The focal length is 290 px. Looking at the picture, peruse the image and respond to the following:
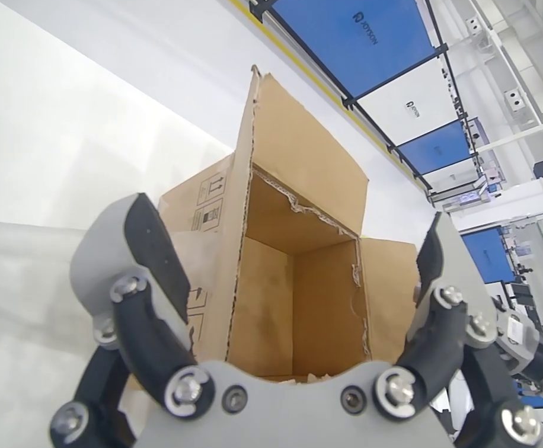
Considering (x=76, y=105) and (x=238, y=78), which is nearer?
(x=76, y=105)

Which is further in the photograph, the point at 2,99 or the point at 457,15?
the point at 457,15

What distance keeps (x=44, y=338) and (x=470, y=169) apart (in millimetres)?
5904

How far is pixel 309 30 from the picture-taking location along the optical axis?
2.216 metres

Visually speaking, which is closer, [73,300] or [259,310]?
[73,300]

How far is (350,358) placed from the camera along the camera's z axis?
0.450 meters

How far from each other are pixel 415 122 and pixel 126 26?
3.402 meters

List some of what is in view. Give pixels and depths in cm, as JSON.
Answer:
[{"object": "box", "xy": [300, 165], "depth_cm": 40.2}]

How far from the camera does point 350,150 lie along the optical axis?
275.6 centimetres

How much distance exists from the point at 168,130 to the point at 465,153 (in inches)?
198.75

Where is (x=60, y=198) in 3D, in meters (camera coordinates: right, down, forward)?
(-0.236, -0.028, 0.326)

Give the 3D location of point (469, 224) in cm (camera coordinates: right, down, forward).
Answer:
(458.4, 2.6, 617.4)

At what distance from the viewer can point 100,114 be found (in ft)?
1.244

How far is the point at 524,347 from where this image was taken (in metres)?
0.295

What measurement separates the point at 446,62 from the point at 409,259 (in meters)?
3.036

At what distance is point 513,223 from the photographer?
18.958 feet

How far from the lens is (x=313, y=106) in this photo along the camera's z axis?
2.386 metres

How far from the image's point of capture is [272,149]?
1.169 feet
